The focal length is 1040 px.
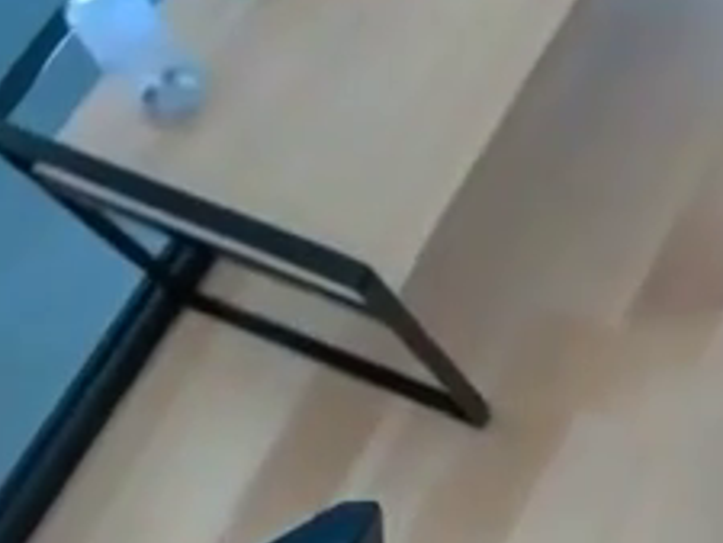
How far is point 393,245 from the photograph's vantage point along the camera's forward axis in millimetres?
427

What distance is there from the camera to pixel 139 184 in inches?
17.16

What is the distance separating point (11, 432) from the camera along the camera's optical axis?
1.701 metres

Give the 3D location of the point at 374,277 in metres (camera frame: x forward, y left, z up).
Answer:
(0.389, -0.006, -0.003)

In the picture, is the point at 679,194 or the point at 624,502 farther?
the point at 679,194

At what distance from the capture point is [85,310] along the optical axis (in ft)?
5.838

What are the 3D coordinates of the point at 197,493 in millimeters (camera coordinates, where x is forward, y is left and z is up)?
(567, 85, -119)

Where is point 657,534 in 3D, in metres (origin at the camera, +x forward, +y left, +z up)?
(0.473, -0.141, -0.126)

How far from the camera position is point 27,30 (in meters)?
2.177

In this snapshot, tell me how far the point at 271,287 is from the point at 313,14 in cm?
17.3

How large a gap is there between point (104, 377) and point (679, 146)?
0.347 meters

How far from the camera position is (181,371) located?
0.609m

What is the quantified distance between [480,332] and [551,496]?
0.102 m

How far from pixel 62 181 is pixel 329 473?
0.626 feet

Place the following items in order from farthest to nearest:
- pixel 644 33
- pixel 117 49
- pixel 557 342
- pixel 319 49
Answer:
pixel 644 33, pixel 557 342, pixel 319 49, pixel 117 49

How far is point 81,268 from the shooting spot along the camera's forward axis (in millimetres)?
1827

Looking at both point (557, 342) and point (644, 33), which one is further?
point (644, 33)

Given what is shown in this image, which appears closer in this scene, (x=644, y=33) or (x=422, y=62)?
(x=422, y=62)

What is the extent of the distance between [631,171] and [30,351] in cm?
138.1

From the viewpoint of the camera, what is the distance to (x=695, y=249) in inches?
21.39

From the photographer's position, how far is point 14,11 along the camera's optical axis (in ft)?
7.287

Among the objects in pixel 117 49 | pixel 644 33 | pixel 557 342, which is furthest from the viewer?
pixel 644 33

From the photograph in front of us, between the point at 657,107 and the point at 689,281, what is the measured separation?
0.118 meters
